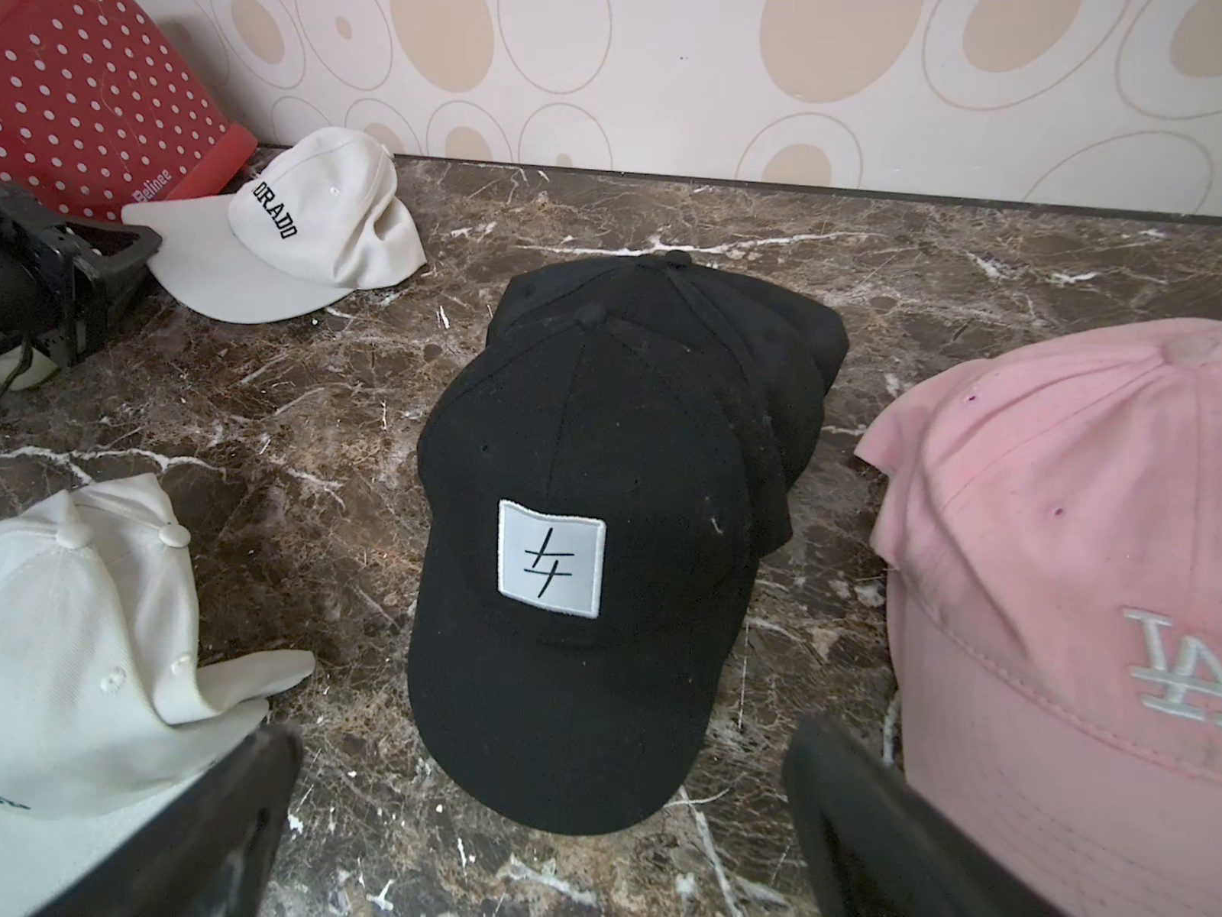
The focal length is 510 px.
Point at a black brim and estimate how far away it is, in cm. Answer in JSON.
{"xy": [542, 794], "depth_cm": 23.6}
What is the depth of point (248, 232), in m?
0.439
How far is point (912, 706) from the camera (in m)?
0.232
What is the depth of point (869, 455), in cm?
29.9
